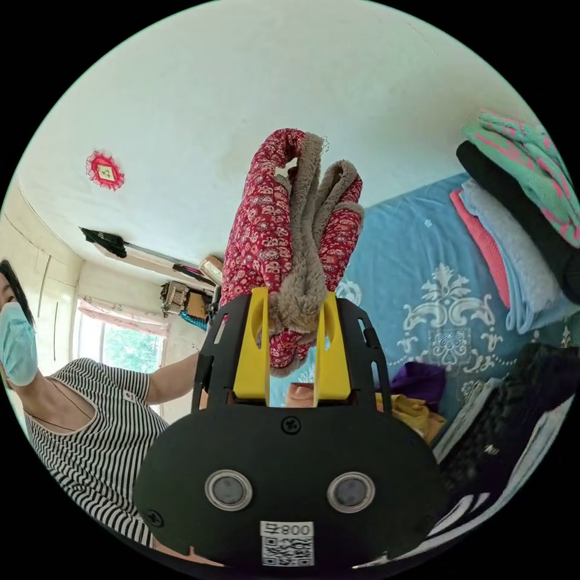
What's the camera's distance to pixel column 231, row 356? 0.072 m.
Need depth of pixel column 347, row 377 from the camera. 0.065 m.
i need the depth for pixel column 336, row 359 0.072 m.
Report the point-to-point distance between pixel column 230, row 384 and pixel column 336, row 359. 0.047 m.
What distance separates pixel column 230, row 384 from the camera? 0.062 m.
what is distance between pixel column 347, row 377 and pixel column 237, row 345 0.052 m.
